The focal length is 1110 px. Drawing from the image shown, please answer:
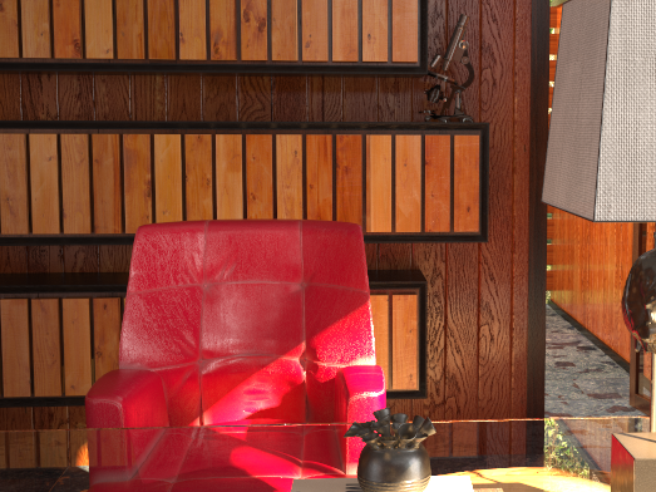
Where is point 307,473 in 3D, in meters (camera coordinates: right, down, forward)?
(-0.03, 0.37, 1.82)

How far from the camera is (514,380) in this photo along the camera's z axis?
394 cm

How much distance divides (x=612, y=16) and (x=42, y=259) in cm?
298

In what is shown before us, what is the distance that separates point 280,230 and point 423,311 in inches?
37.0

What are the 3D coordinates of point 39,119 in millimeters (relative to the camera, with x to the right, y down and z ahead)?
(-959, -423, 3848)

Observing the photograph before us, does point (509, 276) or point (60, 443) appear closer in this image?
point (60, 443)

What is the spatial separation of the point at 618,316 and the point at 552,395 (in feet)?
2.81

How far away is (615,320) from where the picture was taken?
18.3 ft

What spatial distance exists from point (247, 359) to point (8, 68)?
52.7 inches

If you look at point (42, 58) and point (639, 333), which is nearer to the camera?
point (639, 333)

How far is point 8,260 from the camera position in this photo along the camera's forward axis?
12.8 feet

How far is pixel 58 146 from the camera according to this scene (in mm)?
3569

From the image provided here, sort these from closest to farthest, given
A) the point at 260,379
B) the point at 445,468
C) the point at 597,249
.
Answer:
the point at 445,468 → the point at 260,379 → the point at 597,249

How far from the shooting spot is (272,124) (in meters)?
3.55

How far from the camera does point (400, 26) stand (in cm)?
349

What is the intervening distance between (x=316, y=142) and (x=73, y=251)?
3.17 ft

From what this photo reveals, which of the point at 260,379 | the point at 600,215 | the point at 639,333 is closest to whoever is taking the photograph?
the point at 600,215

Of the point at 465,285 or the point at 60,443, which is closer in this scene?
the point at 60,443

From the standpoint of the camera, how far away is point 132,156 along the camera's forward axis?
3542mm

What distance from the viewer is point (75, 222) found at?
11.7 feet

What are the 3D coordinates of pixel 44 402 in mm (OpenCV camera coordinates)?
(-893, 496, 3655)

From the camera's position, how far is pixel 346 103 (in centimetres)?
384

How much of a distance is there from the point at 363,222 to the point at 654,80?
2.38 m
